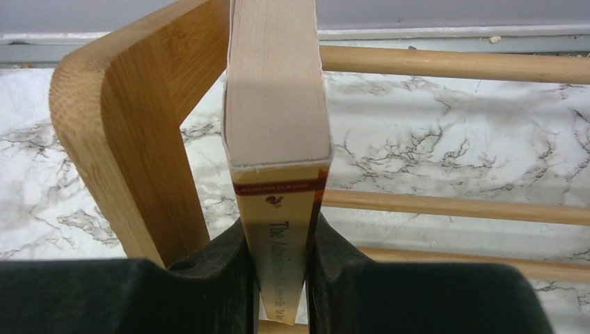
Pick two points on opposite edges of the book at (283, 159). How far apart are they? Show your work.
Real size ≈ 2.0 cm
Opposite edges: (229, 166), (332, 153)
Apparent size = √((332 - 229)² + (166 - 153)²) = 104 px
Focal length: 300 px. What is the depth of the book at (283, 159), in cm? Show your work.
Distance = focal length × real size / apparent size = 300 × 2.0 / 104 = 5.8 cm
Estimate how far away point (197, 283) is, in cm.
5.1
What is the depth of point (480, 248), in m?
0.28
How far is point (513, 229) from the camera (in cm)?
28.2
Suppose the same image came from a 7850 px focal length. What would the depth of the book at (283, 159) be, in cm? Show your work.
Distance = focal length × real size / apparent size = 7850 × 2.0 / 104 = 151.0 cm
